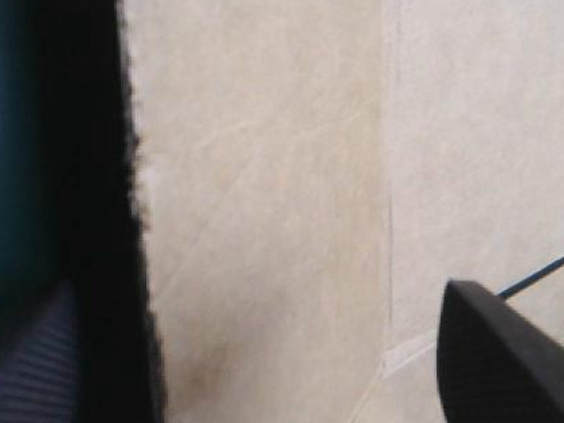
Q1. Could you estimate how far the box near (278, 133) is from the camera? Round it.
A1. 14 cm

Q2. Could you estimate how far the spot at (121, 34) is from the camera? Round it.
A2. 11 cm

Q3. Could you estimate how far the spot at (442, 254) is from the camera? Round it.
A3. 22 cm

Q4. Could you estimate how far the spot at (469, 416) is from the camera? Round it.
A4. 11 cm

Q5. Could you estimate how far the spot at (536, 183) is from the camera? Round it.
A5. 25 cm

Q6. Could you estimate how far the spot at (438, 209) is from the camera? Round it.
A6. 22 cm

